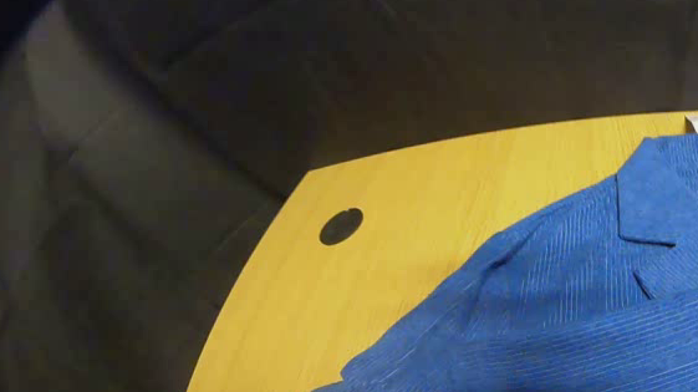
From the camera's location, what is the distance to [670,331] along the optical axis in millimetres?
154

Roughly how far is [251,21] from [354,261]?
0.34 meters

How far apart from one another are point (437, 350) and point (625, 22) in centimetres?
37.2

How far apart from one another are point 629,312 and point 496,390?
99mm

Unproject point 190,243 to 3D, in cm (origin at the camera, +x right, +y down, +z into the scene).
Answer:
(-24.5, 6.3, 56.9)

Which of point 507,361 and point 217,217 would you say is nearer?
point 507,361

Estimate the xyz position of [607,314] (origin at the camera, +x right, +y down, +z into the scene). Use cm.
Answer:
(15.0, 7.9, 18.9)

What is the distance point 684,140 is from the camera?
0.862 ft

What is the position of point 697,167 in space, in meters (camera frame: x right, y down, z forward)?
(0.281, -0.043, 0.241)

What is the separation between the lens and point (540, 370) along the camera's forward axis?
18.4cm

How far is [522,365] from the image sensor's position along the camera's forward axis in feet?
0.64

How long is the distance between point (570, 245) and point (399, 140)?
0.31 meters

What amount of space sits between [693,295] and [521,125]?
322mm

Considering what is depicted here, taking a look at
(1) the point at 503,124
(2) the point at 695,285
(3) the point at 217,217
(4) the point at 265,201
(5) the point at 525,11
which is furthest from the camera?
(4) the point at 265,201

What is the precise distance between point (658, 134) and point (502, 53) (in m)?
0.19

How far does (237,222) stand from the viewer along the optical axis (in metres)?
0.63

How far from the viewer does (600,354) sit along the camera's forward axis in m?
0.17

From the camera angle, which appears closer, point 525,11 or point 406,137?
point 525,11

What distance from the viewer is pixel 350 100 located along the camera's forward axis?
494 mm

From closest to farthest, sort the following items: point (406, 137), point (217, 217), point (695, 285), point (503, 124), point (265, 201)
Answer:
1. point (695, 285)
2. point (503, 124)
3. point (406, 137)
4. point (217, 217)
5. point (265, 201)

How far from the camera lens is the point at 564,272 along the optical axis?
0.789ft

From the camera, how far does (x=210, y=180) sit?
0.60 metres

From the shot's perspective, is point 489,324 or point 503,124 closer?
point 489,324
